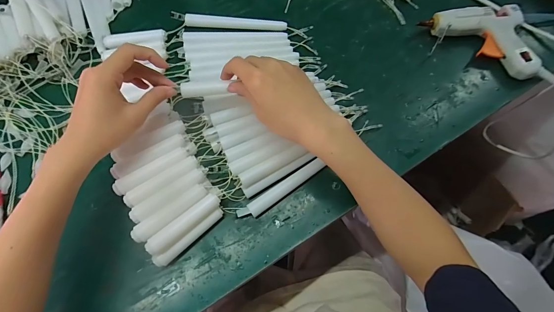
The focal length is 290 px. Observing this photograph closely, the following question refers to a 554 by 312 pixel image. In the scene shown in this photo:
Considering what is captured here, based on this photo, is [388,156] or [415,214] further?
[388,156]

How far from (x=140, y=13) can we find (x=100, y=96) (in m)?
0.256

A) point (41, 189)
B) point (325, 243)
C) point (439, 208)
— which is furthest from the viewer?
point (439, 208)

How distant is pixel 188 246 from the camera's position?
322 millimetres

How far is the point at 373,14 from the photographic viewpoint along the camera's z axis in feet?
1.415

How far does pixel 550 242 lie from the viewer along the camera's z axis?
793 mm

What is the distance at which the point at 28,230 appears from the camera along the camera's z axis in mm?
247

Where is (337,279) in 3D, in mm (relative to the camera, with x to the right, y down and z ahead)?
(107, 218, 503)

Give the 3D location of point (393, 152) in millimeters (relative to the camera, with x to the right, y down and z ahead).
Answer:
(141, -4, 354)

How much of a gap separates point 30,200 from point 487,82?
20.51 inches

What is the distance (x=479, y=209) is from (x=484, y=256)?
264 millimetres

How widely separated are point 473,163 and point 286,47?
0.754 meters

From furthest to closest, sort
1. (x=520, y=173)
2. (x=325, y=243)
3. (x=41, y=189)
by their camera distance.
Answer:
1. (x=520, y=173)
2. (x=325, y=243)
3. (x=41, y=189)

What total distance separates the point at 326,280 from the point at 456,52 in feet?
1.342

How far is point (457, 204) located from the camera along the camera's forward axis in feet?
3.171

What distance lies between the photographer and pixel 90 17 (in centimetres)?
44.9

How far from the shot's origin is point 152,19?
45.4cm

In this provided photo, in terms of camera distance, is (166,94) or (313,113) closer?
(313,113)

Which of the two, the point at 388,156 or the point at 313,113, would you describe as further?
the point at 388,156

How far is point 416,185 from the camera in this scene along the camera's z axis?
1.100 meters

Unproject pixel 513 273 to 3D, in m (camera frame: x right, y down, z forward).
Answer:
(0.495, 0.246, 0.602)

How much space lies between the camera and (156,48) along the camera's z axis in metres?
0.413
